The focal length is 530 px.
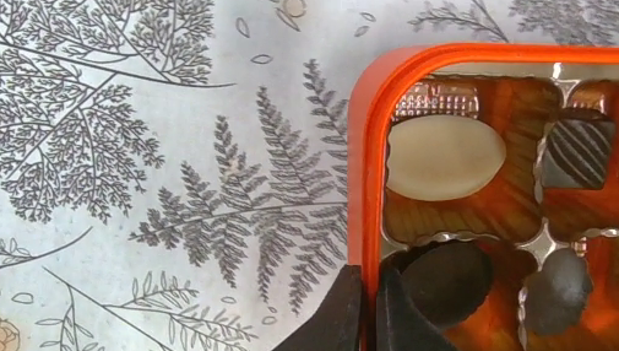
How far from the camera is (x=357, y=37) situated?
0.621 feet

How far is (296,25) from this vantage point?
7.45 inches

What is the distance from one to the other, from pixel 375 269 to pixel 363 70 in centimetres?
9.3

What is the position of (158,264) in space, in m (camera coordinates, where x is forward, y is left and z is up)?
(0.196, 0.053, -0.032)

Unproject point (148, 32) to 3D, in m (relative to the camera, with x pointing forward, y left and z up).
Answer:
(0.190, 0.053, 0.048)

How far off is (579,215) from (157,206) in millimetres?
144

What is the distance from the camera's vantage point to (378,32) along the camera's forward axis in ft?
0.620

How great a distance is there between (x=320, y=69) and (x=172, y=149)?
0.059 metres

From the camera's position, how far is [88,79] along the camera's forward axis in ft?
0.627

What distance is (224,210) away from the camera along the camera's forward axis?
19.5cm

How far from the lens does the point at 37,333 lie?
0.199m

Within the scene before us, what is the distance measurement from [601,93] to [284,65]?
0.344ft

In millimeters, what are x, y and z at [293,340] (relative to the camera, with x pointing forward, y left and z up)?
(92, 3, -29)

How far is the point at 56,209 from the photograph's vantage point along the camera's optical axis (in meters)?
0.195

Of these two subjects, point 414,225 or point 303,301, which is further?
point 303,301

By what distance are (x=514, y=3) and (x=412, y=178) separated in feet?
0.273

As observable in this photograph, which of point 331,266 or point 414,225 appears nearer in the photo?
point 414,225

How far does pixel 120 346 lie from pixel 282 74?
4.53 inches

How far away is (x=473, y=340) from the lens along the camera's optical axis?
16.5cm

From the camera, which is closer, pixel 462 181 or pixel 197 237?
pixel 462 181

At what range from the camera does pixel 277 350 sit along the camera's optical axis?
87 mm
